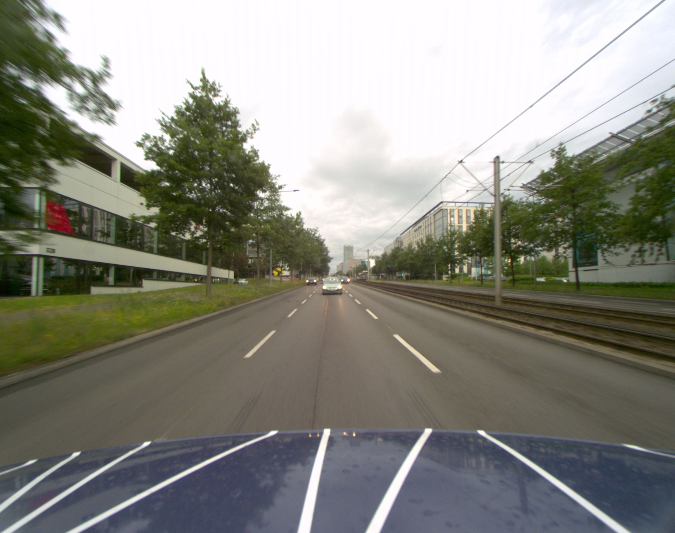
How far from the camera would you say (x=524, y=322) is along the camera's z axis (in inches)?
414

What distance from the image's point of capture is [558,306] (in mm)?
14451

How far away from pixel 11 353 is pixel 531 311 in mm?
16250

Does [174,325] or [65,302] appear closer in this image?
[174,325]

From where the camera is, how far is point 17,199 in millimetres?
4774

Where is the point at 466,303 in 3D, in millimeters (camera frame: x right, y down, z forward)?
(6919, 2024, 16332)

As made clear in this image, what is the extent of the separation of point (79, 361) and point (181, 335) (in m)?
3.05

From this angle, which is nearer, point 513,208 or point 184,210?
point 184,210

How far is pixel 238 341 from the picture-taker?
7.93 metres

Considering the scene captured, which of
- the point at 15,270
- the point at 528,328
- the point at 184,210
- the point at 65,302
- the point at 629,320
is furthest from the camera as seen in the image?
the point at 65,302

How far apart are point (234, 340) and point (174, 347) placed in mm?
1471

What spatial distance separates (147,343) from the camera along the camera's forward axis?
7806mm

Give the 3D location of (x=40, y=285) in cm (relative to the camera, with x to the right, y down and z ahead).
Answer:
(-1773, 116, 1721)

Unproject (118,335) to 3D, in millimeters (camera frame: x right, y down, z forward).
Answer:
(-5935, 1879, 7830)

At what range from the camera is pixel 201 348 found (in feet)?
23.8

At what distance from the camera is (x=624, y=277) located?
40.4 m

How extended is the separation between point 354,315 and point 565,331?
6.91 metres

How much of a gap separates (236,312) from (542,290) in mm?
31001

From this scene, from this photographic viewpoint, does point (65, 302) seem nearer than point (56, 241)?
Yes

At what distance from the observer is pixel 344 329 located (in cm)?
929

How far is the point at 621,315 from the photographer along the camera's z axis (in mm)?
11379

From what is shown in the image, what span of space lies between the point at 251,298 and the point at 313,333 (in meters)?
12.3

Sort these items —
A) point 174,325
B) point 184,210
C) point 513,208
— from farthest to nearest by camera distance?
point 513,208
point 184,210
point 174,325
